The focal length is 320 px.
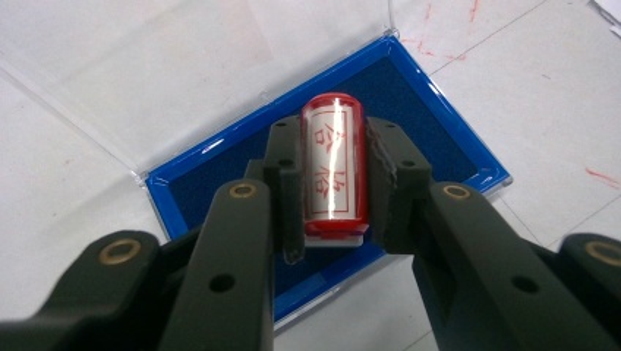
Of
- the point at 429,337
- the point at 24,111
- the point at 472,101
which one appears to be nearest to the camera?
the point at 429,337

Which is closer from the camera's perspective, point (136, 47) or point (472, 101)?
point (472, 101)

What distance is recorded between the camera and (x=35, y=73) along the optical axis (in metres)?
0.183

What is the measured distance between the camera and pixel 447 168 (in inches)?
5.12

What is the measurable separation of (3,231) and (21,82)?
3.41 inches

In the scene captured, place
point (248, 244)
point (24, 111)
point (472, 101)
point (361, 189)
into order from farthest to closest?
point (24, 111) > point (472, 101) > point (361, 189) > point (248, 244)

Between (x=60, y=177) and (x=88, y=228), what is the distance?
0.112ft

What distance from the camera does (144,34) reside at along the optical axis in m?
0.183

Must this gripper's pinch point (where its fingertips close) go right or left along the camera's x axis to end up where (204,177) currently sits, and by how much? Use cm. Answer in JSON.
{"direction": "left", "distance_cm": 5.2}

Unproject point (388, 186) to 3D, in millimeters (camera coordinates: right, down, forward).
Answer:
(21, 3, 86)

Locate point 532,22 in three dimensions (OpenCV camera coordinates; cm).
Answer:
(11.2, -7.8, 16.0)

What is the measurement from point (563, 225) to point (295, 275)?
11.5 cm

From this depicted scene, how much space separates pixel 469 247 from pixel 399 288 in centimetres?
8.0

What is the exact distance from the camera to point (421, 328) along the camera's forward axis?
0.129 m

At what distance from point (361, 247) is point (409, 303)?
33 millimetres

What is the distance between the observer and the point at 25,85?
0.182m

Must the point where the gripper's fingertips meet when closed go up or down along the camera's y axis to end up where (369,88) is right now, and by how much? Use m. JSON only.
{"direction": "up", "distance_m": 0.035}

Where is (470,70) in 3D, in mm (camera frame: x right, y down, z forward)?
(79, -52, 156)

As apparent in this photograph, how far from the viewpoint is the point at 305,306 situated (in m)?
0.123

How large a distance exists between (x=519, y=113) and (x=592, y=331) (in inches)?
5.04

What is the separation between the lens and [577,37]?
0.508ft

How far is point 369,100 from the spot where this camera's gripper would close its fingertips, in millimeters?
50

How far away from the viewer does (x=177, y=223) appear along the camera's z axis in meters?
0.136

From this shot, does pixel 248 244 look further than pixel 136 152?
No

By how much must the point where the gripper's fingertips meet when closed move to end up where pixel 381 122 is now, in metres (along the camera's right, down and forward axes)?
(0.020, -0.014, 0.002)

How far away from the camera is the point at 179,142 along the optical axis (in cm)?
16.3

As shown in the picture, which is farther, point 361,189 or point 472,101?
point 472,101
